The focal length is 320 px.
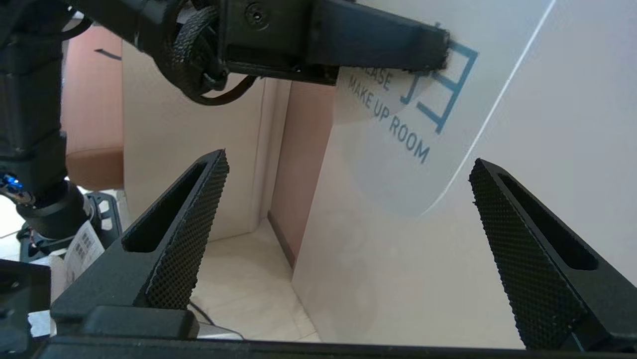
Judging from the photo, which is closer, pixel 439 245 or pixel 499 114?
pixel 499 114

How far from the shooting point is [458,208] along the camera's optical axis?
495mm

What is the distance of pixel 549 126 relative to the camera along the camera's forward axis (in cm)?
36.6

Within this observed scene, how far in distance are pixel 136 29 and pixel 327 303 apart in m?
0.85

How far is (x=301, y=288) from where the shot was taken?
1058 mm

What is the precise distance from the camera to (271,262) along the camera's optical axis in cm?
114.4

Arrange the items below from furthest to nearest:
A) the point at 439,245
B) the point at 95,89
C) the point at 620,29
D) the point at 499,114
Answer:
the point at 95,89 > the point at 439,245 > the point at 499,114 > the point at 620,29

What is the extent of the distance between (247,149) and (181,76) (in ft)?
2.44

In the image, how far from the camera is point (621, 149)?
313 mm

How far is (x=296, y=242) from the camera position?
1.11 metres

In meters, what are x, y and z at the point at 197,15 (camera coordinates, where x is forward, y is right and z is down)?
(0.238, -0.090, -0.122)

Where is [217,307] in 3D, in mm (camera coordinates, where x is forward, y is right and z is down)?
(1004, -318, 399)

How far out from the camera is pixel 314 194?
35.29 inches

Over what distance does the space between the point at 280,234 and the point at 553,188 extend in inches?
37.10

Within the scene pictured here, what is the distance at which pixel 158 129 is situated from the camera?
0.85m

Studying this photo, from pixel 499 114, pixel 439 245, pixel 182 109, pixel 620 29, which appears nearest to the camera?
pixel 620 29

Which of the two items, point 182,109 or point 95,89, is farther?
point 95,89

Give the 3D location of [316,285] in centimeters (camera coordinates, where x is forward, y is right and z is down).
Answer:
(97.5, -0.8, 31.9)

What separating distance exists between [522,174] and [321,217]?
0.56 meters

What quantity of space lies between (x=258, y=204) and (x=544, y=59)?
953 millimetres

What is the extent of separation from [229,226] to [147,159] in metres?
0.39

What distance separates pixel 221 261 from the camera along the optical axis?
1120 millimetres

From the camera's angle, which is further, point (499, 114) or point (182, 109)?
point (182, 109)
